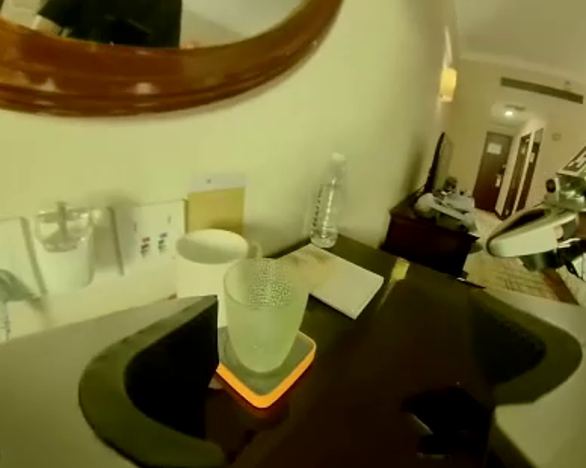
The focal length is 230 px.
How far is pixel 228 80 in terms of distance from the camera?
250 millimetres

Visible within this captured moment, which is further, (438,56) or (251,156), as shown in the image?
(438,56)

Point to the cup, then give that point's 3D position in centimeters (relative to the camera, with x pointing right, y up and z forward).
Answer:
[263, 314], at (-2.4, -6.5, 18.6)

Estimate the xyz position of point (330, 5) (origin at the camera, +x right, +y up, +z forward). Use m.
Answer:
(0.048, 0.428, 0.295)

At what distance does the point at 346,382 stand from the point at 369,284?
18.7 cm

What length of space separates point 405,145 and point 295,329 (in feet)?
3.911

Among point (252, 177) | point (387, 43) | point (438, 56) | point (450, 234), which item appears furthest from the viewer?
point (438, 56)

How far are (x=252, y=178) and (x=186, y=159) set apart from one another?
12.2cm

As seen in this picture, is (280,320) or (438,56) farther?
(438,56)

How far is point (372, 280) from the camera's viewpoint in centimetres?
40.3

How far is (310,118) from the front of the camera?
42.9 cm

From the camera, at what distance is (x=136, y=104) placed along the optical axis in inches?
7.59

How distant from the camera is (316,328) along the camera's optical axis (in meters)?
0.315

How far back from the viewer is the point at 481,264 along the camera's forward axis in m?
1.948

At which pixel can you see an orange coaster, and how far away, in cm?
[292, 372], 23.2 cm

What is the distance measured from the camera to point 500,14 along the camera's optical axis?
47.09 inches

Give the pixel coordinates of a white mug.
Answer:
(210, 257)

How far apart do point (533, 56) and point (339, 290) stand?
14.952ft

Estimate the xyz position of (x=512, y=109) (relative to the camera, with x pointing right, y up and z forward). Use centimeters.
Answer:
(370.1, 200.1, 236.0)

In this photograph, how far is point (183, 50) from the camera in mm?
199
